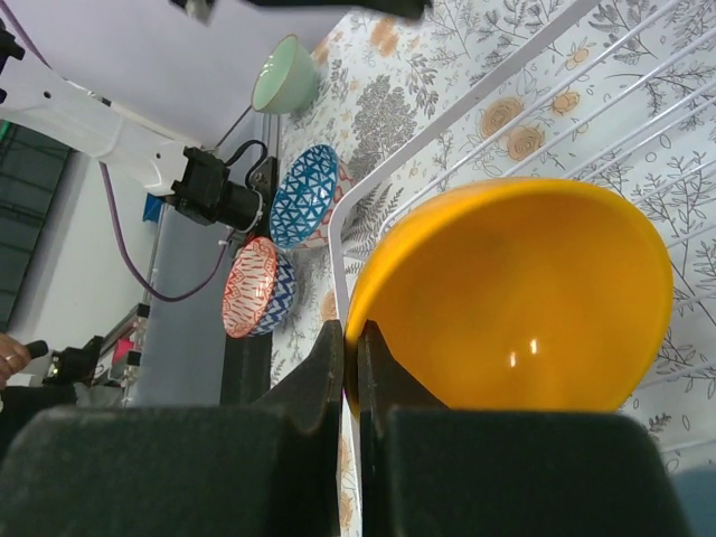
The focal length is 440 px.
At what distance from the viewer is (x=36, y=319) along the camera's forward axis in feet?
6.723

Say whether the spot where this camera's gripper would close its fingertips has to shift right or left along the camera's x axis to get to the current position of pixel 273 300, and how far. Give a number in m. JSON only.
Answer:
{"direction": "left", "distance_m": 0.086}

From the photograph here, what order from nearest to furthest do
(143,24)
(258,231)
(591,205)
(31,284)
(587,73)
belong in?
(591,205), (587,73), (258,231), (143,24), (31,284)

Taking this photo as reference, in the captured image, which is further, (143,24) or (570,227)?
(143,24)

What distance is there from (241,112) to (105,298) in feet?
5.993

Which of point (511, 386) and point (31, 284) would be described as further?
point (31, 284)

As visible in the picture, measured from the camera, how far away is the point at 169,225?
1.040 meters

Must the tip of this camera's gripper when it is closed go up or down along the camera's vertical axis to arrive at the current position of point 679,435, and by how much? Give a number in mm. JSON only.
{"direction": "down", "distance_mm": 62}

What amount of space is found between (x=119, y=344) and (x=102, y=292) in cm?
151.0

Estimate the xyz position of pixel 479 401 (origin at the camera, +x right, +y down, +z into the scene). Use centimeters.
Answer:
(4.9, 5.2, 17.9)

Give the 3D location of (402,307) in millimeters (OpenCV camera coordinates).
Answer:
(17, 13, 171)

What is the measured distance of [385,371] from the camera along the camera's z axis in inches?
3.81

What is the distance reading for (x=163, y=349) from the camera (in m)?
0.814

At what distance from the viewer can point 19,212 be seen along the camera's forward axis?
2114 mm

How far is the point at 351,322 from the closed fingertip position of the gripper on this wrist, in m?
0.024

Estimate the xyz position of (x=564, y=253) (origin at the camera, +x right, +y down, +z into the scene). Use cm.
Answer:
(7.6, -0.7, 16.1)

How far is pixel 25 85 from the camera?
16.04 inches

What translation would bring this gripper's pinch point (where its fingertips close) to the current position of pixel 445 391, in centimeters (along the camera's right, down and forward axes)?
(3.7, 2.9, 3.1)

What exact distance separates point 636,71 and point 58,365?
1221 mm

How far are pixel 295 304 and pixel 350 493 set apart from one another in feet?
1.435

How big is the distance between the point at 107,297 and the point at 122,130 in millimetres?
2096

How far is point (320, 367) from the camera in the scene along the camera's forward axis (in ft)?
0.328

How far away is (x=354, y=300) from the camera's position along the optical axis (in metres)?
0.134

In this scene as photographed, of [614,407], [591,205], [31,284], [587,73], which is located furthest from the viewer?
[31,284]

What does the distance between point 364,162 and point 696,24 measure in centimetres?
30.6

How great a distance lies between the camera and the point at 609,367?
158 mm

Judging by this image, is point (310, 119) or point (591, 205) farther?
point (310, 119)
